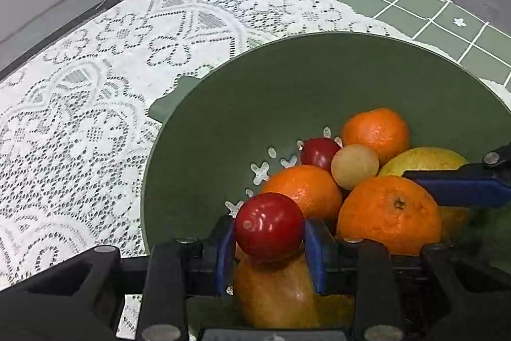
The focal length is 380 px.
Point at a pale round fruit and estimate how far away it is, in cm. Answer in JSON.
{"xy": [355, 167], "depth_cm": 20.2}
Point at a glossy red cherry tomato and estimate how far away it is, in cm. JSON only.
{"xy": [268, 227], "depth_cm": 14.2}
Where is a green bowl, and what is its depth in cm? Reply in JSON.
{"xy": [271, 84], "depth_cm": 23.4}
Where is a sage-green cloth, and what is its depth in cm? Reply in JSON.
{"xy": [448, 19], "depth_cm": 36.0}
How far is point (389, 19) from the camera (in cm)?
36.1
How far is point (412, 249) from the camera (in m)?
0.135
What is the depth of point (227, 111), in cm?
22.3
